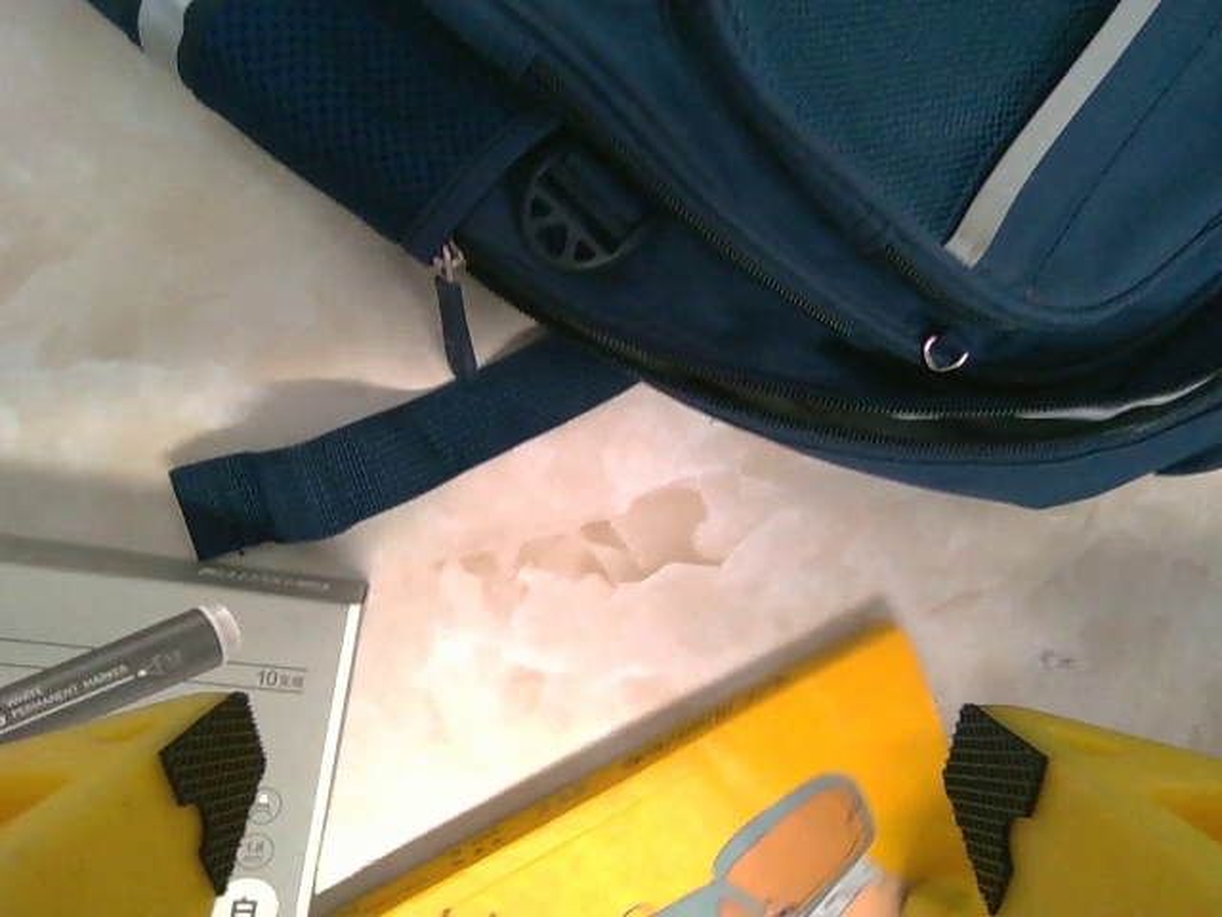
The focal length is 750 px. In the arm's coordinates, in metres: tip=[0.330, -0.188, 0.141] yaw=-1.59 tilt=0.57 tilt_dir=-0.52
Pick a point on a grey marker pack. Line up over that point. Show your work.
Grey marker pack: at (172, 650)
Where the gripper would land: (473, 598)
Gap right in the image ≈ -0.070 m
Gap up in the image ≈ -0.005 m
Image right, in the arm's axes = (cos(yaw), sin(yaw)) = (cos(-1.59), sin(-1.59)) = (-0.019, -1.000)
Image up, in the arm's axes = (-sin(yaw), cos(yaw)) = (1.000, -0.019)
Move = gap right × image right + gap up × image up = -0.070 × (-0.019, -1.000) + (-0.005) × (1.000, -0.019) = (-0.004, 0.070) m
New position = tip + move = (0.330, -0.188) + (-0.004, 0.070) = (0.326, -0.118) m
Distance to move = √((-0.004)² + 0.070²) = 0.070 m
Lined up before the move (within 0.02 m)? 0.070 ≥ 0.02, so no
